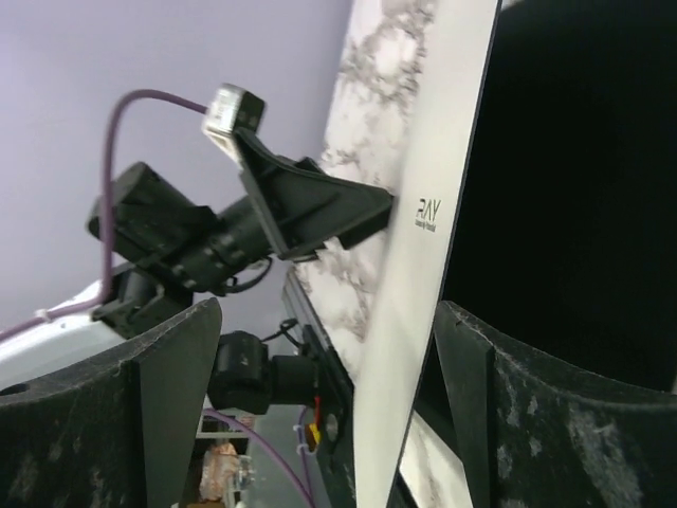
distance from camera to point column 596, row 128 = 0.205 meters
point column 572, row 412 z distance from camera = 0.060 meters
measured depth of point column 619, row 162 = 0.192 meters
